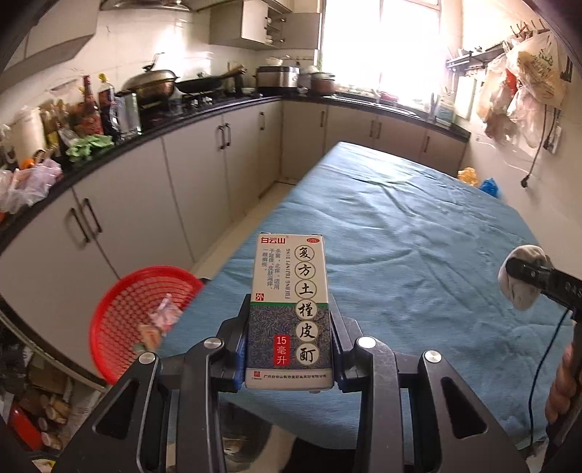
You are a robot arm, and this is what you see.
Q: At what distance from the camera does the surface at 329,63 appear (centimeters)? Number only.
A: 161.3
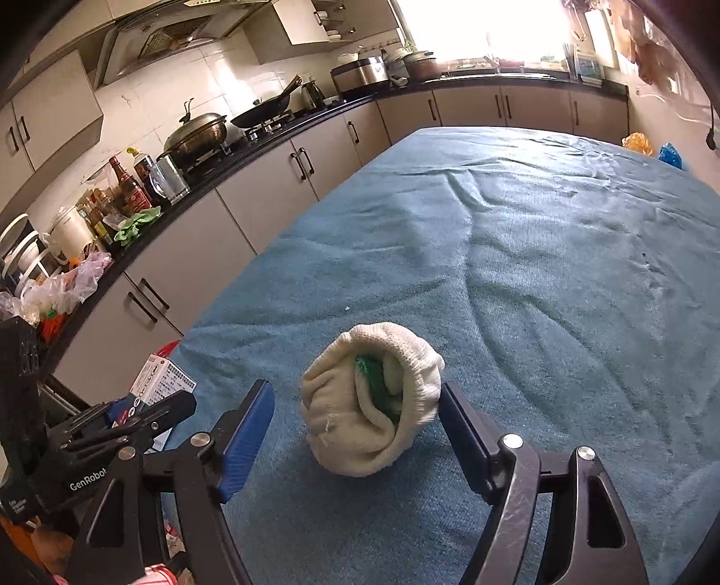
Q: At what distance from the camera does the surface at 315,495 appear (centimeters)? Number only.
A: 11.2
